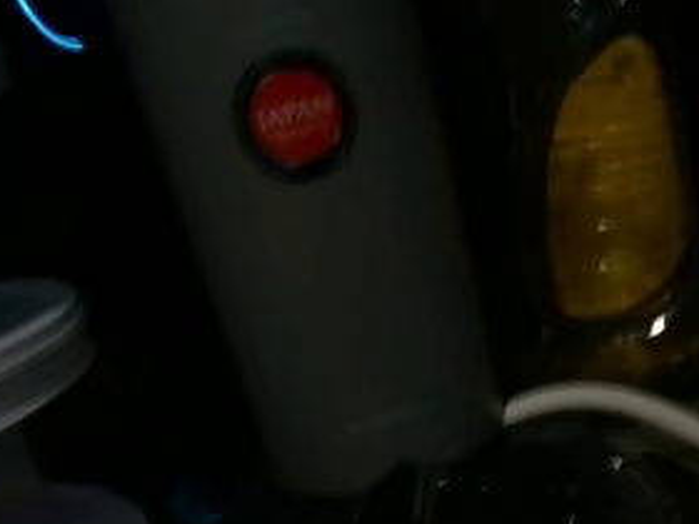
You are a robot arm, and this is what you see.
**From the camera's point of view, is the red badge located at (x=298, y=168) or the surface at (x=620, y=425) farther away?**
The surface at (x=620, y=425)

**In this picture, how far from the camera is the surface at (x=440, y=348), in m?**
0.432 metres

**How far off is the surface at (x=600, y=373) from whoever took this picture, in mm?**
512 millimetres

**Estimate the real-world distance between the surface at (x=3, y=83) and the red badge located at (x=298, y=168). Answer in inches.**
4.2 inches

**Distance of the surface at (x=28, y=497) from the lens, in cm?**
46.3 centimetres

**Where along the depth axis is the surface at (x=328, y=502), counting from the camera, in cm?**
43.9 centimetres

